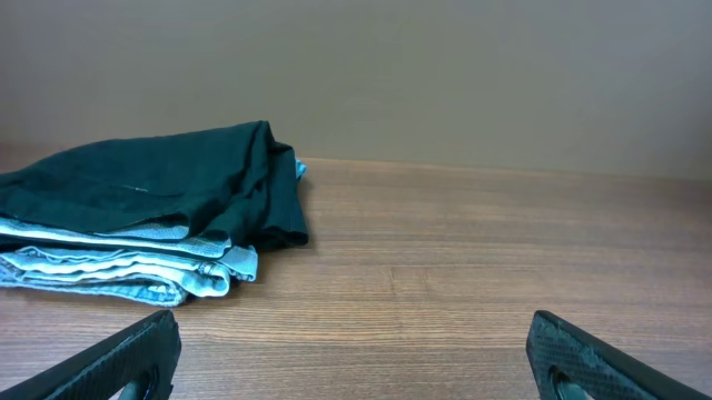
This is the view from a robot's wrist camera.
Of pixel (269,253) and pixel (31,140), the more remote from the camera is pixel (31,140).
Pixel (562,149) appears at a camera distance of 63.6cm.
Depth-wise, of pixel (463,262) and pixel (303,105), the nearer is pixel (463,262).
Looking through the camera, pixel (438,223) is about 47.1cm away.
Measured from the camera, pixel (668,156) is 65.4cm away.
Taking depth into account, pixel (668,156) and pixel (562,149) are 20.7cm apart.
